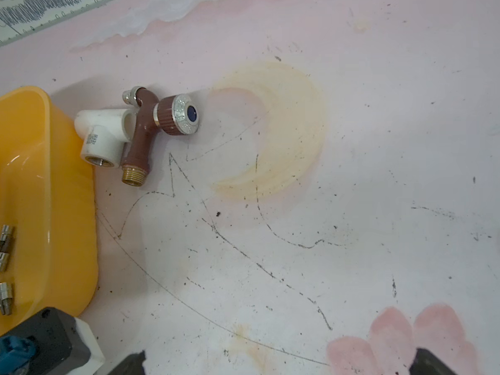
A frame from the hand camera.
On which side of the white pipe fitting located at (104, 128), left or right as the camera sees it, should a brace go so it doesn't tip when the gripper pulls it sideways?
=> right
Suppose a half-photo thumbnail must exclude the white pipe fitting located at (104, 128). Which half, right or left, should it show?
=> right
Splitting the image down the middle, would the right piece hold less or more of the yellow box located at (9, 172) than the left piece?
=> less
